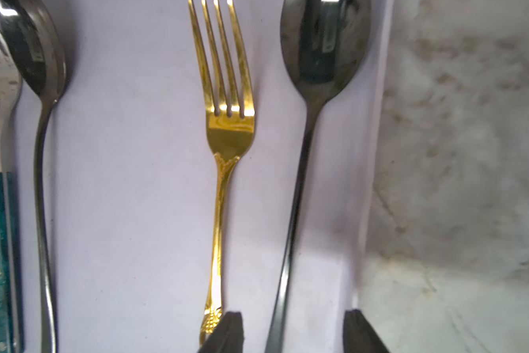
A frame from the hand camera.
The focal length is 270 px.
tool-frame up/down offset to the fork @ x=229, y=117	2.0 inches up
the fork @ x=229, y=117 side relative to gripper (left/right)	left
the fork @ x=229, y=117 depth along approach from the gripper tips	2.8 inches
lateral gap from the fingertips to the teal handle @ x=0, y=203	7.1 inches left
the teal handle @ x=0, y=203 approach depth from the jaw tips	2.9 inches
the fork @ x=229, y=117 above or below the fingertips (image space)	above
